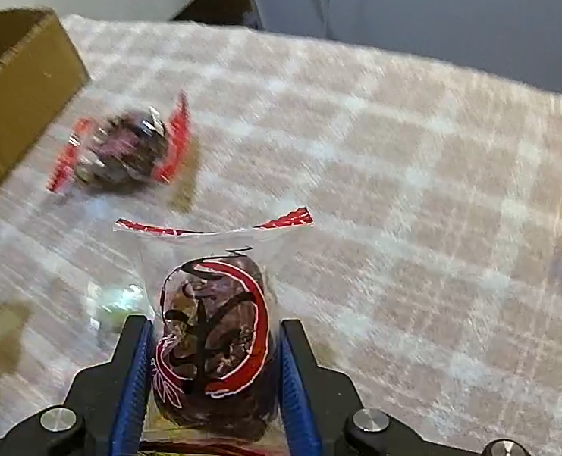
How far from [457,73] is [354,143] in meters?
0.085

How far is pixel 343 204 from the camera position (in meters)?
0.213

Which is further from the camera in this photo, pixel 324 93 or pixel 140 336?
pixel 324 93

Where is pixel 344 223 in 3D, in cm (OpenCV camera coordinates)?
(2.9, -0.2, 20.7)

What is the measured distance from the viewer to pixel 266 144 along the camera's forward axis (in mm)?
243

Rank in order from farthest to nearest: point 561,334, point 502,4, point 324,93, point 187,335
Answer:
point 502,4, point 324,93, point 561,334, point 187,335

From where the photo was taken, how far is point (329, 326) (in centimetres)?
18.2

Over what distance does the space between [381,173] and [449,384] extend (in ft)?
0.341

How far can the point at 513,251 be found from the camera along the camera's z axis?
7.25 inches

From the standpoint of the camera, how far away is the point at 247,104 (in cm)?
26.4

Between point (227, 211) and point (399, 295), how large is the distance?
0.090 metres

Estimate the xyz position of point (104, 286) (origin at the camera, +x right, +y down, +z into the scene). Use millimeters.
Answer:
(-83, 28, 209)

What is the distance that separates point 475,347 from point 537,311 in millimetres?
32

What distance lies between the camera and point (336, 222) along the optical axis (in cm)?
20.9

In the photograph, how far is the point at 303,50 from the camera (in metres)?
0.284

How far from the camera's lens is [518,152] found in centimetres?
21.2

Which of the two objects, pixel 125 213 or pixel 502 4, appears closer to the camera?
pixel 125 213

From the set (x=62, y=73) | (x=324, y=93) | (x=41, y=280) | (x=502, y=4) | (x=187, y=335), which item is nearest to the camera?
(x=187, y=335)

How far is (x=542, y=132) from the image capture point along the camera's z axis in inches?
8.48

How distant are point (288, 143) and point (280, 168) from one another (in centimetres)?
1.7

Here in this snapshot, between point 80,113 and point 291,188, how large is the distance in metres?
0.169

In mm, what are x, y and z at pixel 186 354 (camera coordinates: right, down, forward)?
(-20, 28, 100)

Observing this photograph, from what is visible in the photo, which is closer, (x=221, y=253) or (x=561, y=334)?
(x=221, y=253)
